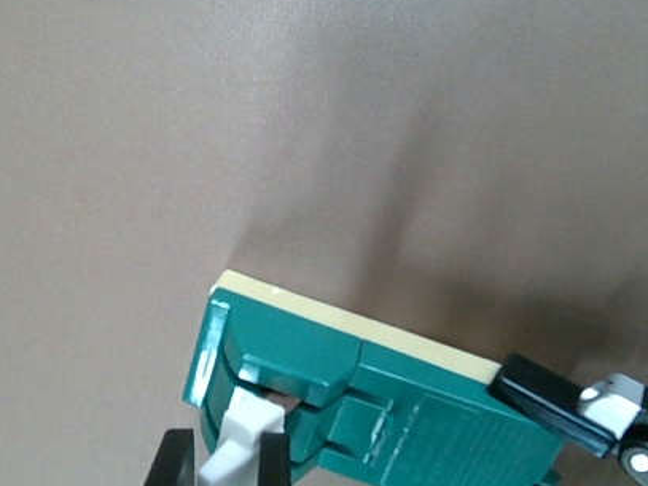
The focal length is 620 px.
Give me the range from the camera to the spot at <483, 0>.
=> 18.5 cm.
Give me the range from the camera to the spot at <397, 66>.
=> 19.3 cm.
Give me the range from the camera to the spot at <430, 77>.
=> 19.3 cm.
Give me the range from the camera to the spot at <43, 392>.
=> 24.4 cm.
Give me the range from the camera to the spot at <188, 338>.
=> 22.9 cm.
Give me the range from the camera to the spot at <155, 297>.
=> 22.5 cm.
